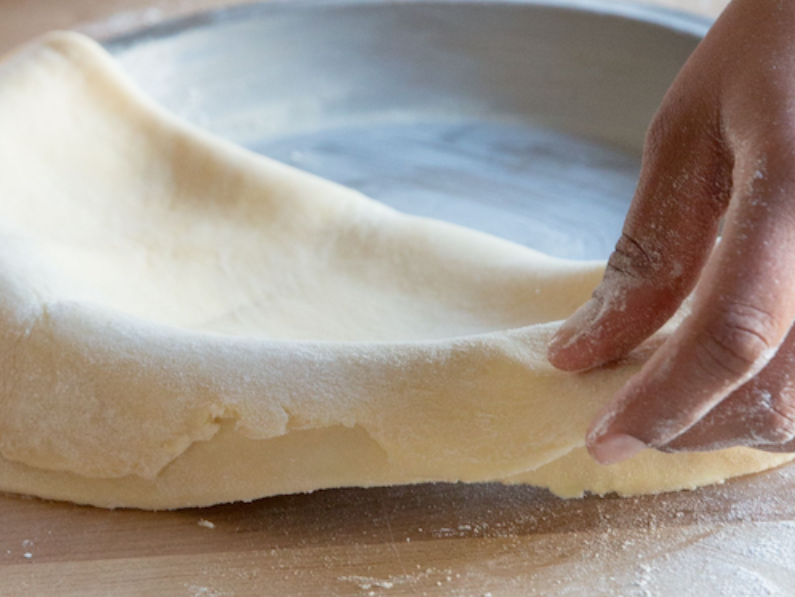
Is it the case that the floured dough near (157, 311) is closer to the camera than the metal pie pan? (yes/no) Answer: yes
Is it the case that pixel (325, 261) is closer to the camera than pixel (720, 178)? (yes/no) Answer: no
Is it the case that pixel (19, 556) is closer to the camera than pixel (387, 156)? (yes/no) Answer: yes
